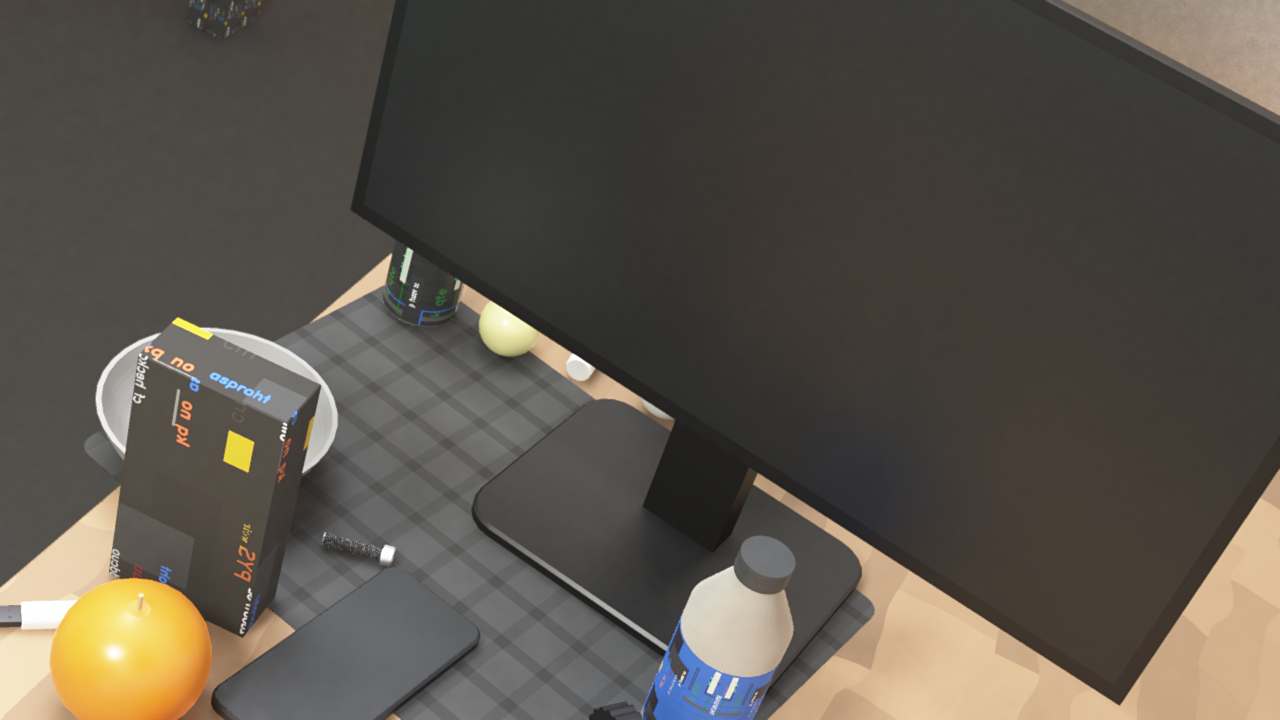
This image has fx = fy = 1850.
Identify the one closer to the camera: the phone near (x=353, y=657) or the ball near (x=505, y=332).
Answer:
The phone.
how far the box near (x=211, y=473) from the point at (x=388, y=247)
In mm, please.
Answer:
1957 mm.
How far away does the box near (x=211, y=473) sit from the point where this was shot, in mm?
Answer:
969 mm.
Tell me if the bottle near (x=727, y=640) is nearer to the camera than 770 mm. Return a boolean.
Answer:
False
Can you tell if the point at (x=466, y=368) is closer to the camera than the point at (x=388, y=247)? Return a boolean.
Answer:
True
